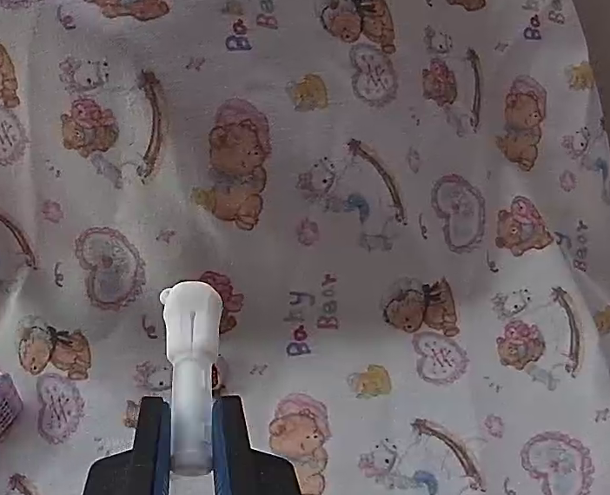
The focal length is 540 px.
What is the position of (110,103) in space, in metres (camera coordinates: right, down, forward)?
(-0.070, -0.054, 0.183)

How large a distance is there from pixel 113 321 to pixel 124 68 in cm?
10.7

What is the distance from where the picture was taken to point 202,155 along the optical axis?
193 millimetres

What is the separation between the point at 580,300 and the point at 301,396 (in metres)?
0.141

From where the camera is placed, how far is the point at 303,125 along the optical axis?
0.680 feet

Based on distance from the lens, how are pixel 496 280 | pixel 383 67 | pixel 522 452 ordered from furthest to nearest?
pixel 496 280 > pixel 383 67 > pixel 522 452

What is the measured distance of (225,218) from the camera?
0.204 meters

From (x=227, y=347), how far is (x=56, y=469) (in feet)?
0.288

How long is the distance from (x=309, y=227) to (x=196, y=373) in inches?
3.79

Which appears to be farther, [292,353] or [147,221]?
[292,353]

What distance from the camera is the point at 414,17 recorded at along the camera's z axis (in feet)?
0.772

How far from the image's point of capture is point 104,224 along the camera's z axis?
0.687ft

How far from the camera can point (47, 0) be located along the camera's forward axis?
166mm

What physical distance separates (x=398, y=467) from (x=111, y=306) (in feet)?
0.446

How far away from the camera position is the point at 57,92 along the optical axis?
0.588ft

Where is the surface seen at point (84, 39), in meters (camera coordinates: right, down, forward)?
(-0.076, -0.077, 0.171)

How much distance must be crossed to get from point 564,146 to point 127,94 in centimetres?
22.0

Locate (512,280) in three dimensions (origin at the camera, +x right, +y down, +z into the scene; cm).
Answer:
(10.3, 1.5, 24.9)

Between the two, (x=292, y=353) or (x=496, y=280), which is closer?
(x=292, y=353)

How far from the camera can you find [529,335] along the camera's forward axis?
0.765 ft

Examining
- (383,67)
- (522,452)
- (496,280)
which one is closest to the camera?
(522,452)

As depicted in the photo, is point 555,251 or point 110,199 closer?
point 110,199

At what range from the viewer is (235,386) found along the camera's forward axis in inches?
8.38
